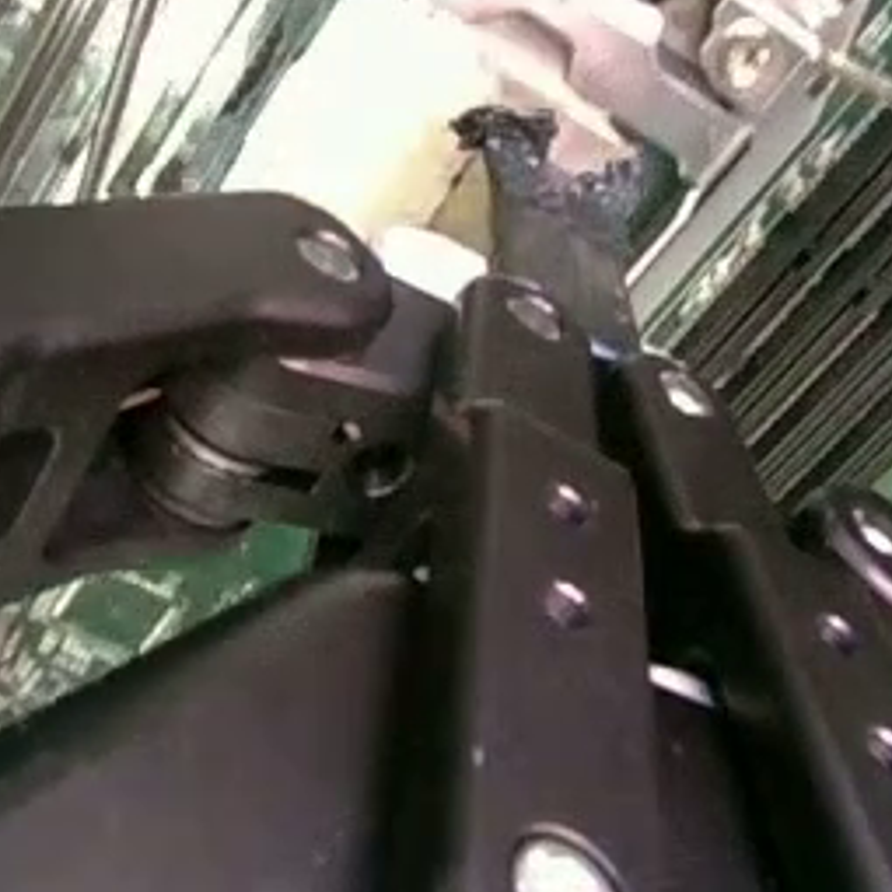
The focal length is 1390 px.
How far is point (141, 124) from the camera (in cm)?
17.3
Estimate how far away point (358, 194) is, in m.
0.172
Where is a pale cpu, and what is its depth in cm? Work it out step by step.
Position in the image: (341, 89)
Edge pixels: (283, 72), (454, 170)
Span in pixels = sqrt((454 - 283)^2 + (170 - 72)^2) = 197 px
Actual span: about 2.3 cm
Depth = focal length * actual span / span in pixels = 1390 * 2.3 / 197 = 16.2 cm
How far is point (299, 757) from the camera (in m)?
0.073
